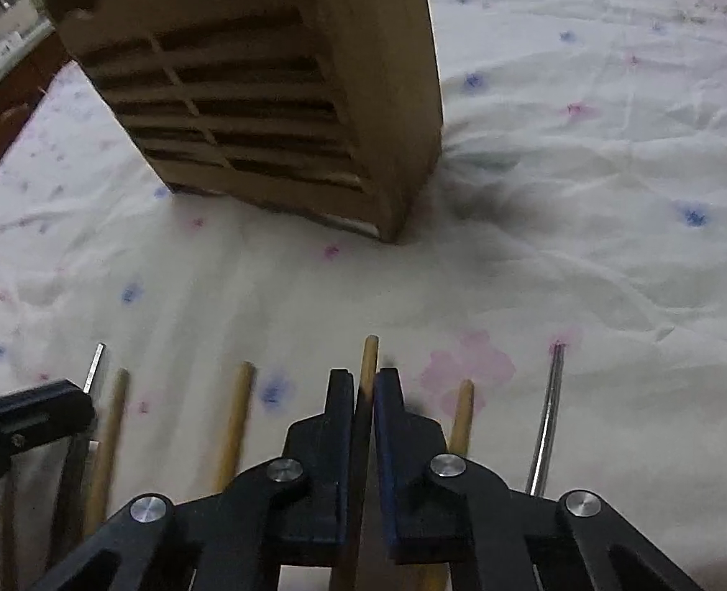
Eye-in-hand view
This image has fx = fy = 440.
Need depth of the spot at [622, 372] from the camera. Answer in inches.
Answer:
5 in
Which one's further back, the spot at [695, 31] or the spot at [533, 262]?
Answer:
the spot at [695, 31]
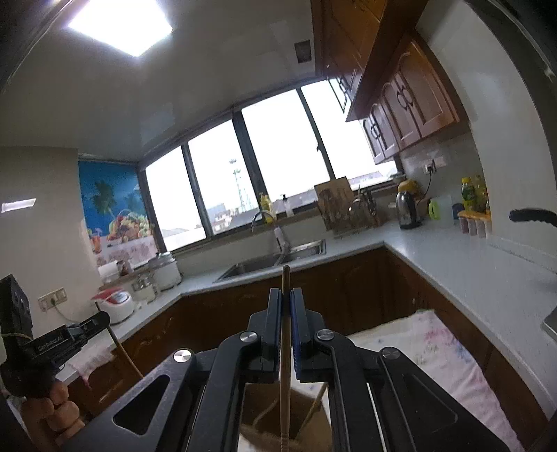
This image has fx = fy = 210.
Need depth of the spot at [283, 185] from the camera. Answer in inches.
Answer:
73 in
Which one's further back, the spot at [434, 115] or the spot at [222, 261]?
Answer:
the spot at [222, 261]
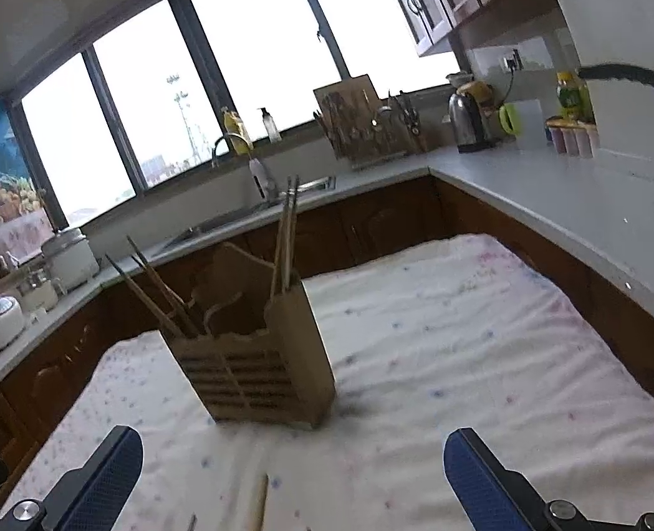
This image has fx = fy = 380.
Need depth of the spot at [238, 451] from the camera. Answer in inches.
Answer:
14 in
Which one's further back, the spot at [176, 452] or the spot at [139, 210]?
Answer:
the spot at [139, 210]
